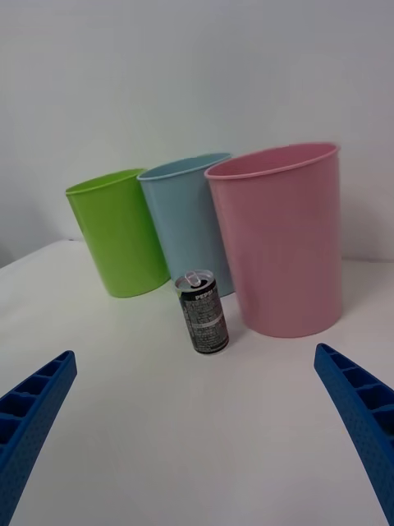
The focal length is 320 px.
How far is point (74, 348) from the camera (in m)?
0.53
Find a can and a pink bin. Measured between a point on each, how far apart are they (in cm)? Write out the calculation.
Can: at (199, 297), depth ≈ 39.6 cm
Pink bin: at (281, 227), depth ≈ 36.2 cm
Offset in the image plane ≈ 12.3 cm
Depth offset = 39.6 − 36.2 = 3.4 cm
Distance = √(offset in the image plane² + depth offset²) = √(12.3² + 3.4²) = 12.8 cm
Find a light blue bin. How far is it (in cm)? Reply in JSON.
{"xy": [180, 205], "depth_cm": 49.8}
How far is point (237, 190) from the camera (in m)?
0.36
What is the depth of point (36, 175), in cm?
101.9
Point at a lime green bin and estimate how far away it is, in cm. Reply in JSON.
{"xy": [115, 219], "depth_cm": 58.0}
